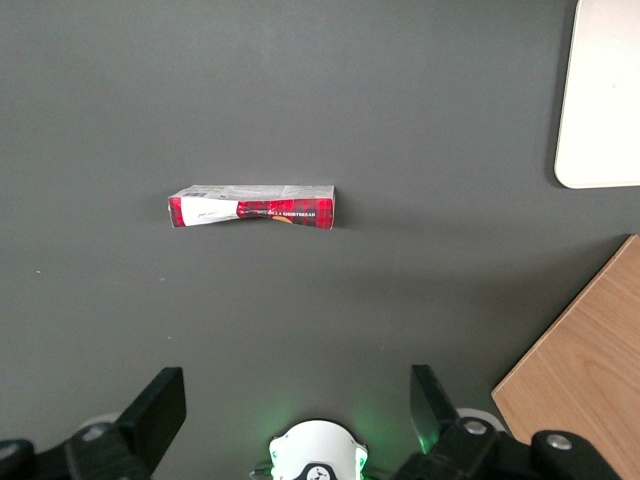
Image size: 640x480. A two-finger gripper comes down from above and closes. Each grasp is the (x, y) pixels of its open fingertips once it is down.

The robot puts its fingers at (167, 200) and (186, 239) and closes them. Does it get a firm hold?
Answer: No

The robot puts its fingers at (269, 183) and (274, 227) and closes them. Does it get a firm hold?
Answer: Yes

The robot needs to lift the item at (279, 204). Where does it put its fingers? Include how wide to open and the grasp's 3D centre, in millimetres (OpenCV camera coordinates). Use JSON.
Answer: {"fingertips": [[252, 225], [259, 183]], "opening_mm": 58, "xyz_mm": [-88, -53, 511]}

